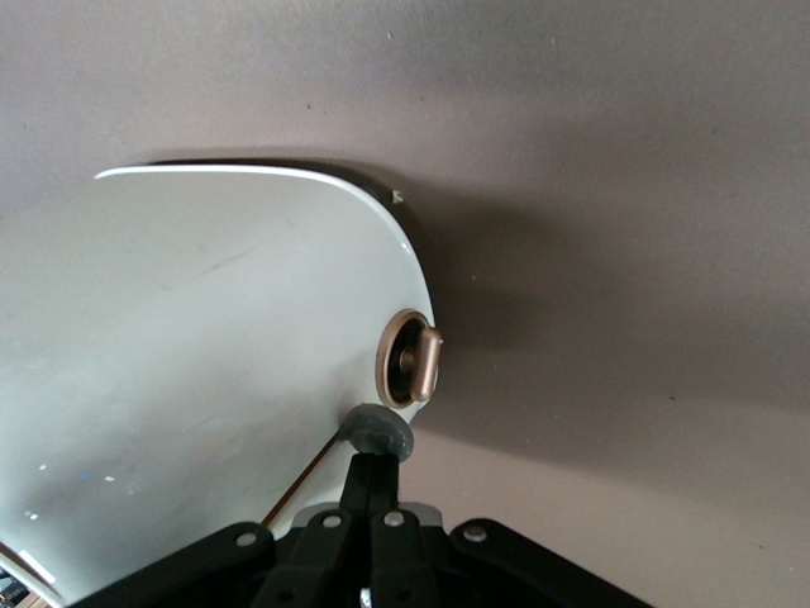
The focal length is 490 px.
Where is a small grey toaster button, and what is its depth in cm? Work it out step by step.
Location: (380, 430)
Edge pixels: (342, 419), (413, 443)
Size in the image = sqrt((413 - 342)^2 + (443 - 419)^2) = 75 px
True size ≈ 2.5 cm
Distance from the camera = focal length * true size / size in the image = 490 * 2.5 / 75 = 16.3 cm
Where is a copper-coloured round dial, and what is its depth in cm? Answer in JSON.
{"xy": [410, 360], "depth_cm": 19.4}
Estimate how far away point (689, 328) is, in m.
0.179
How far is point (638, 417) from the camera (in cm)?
21.1
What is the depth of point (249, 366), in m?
0.135
